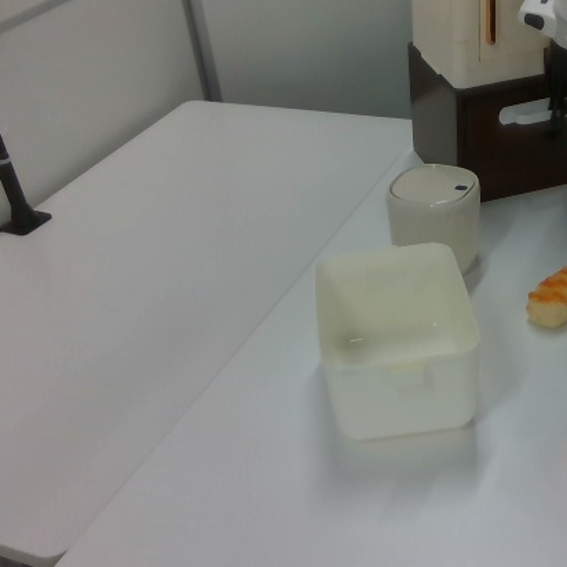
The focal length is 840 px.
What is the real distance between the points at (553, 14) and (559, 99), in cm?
16.6
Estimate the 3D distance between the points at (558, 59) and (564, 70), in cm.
2.0
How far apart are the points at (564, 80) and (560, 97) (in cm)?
3.6
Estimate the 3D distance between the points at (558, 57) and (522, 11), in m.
0.085
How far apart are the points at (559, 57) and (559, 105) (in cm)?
11.2
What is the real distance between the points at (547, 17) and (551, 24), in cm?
1.1
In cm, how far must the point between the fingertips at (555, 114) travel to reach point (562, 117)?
2.2
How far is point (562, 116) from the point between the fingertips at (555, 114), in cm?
2.7
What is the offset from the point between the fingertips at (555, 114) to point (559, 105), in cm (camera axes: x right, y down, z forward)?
-0.3, -0.3, -5.3
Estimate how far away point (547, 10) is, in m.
1.185
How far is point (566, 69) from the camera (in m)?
1.239
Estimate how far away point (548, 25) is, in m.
1.191
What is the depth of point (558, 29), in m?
1.185
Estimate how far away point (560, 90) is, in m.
1.296
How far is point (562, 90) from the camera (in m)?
1.296
